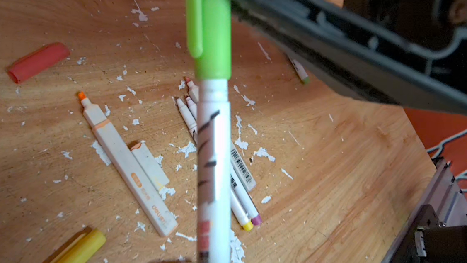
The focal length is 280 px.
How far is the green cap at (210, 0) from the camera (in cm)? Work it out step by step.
Real size ≈ 1.2 cm
Opposite edges: (186, 1), (230, 0)
Size in the image = sqrt((230 - 186)^2 + (1 - 0)^2) = 44 px
Depth = focal length * real size / size in the image = 280 * 1.2 / 44 = 7.6 cm
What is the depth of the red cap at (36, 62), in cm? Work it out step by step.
Real size ≈ 4.3 cm
Opposite edges: (10, 76), (66, 46)
Size in the image = sqrt((66 - 10)^2 + (76 - 46)^2) = 64 px
Depth = focal length * real size / size in the image = 280 * 4.3 / 64 = 18.8 cm
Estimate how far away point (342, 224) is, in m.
0.340
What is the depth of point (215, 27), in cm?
7.4
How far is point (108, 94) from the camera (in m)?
0.230
